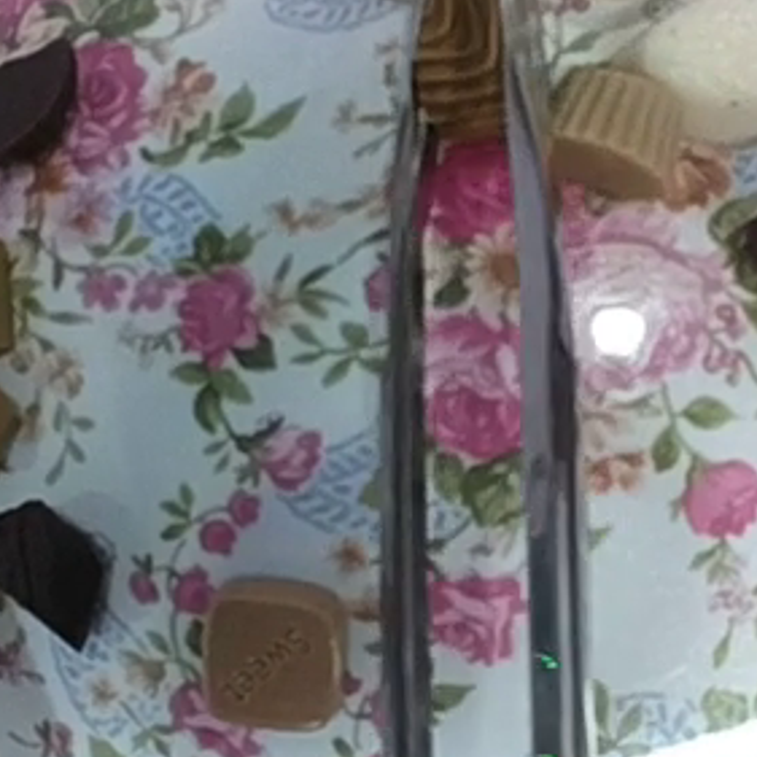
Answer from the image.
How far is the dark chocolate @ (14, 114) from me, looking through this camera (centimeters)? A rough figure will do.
15 cm
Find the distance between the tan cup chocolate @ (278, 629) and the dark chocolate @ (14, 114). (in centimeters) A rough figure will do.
11 cm
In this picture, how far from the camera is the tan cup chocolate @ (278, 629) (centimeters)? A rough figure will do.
15 cm
